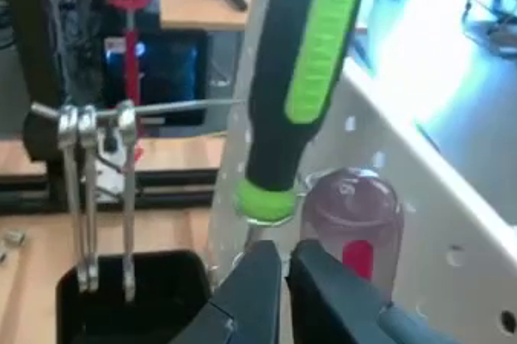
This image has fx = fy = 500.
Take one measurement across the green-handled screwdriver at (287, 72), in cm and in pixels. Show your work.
Physical size ≈ 2.7 cm
Endpoints: (255, 64), (334, 84)
Size in the image = √((334 - 255)² + (84 - 64)²) = 81 px
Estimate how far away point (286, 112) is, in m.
0.168
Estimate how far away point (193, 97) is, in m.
2.288
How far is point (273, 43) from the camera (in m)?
0.159
